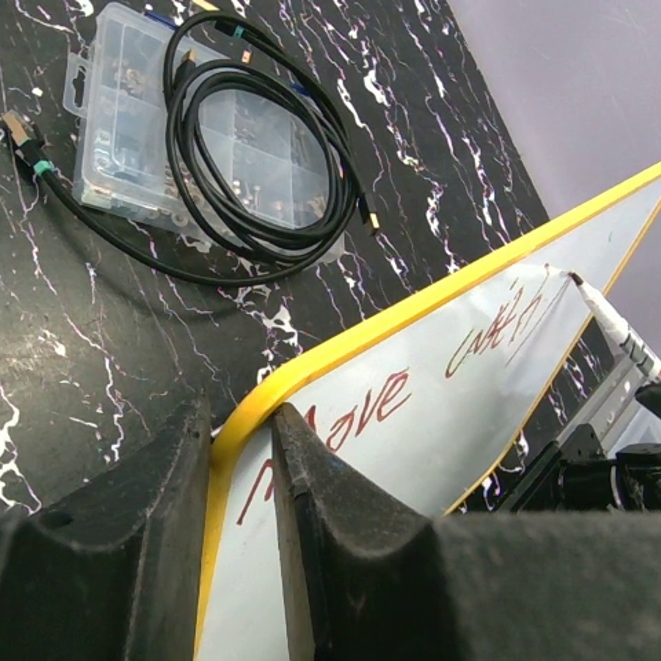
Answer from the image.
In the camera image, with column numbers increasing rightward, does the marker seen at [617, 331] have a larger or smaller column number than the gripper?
Larger.
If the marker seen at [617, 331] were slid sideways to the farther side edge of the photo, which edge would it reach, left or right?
Left.
